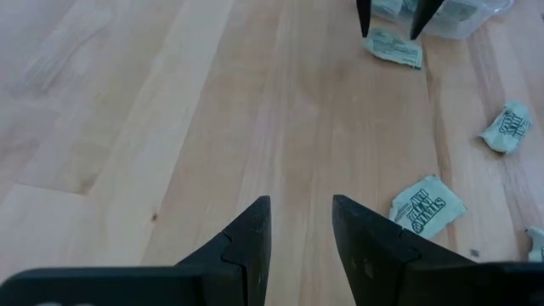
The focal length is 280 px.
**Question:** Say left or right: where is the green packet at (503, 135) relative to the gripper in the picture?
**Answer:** right

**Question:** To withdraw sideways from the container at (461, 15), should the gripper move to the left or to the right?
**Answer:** left

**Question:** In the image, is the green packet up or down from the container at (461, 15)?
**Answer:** down

